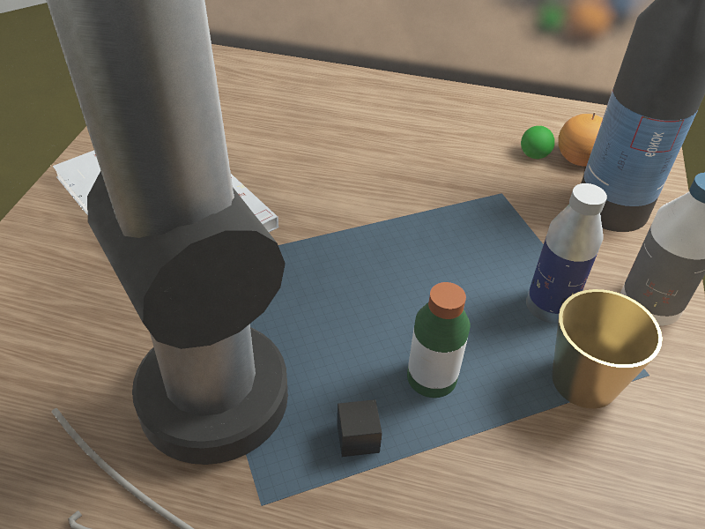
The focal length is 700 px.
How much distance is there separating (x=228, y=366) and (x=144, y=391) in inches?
3.91

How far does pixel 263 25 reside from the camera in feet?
3.539

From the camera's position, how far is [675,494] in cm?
58.9

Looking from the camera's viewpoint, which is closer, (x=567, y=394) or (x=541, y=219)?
(x=567, y=394)

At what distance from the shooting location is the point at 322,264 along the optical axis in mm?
764

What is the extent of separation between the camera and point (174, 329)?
0.464 meters

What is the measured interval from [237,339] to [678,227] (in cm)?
41.4

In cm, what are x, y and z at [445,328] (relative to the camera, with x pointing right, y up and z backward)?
(7.8, -5.4, -58.5)

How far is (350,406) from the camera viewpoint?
1.967 ft

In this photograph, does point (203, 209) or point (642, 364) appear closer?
point (203, 209)

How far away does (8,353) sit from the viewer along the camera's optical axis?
66.8cm

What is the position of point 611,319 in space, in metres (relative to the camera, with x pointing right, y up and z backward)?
(0.242, -0.052, -0.651)

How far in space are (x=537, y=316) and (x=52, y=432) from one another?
18.77 inches

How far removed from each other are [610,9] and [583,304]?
0.500 meters

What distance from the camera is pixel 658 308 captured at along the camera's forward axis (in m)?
0.702

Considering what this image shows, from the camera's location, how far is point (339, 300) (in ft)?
2.391

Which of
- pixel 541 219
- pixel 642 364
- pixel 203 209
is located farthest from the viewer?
pixel 541 219

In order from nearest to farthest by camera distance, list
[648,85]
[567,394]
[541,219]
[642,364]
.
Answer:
[642,364] < [567,394] < [648,85] < [541,219]

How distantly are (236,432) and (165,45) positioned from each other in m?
0.336

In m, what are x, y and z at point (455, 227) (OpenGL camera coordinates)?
(0.120, 0.043, -0.814)

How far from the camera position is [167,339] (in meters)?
0.467

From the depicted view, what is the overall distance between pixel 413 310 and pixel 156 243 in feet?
1.143
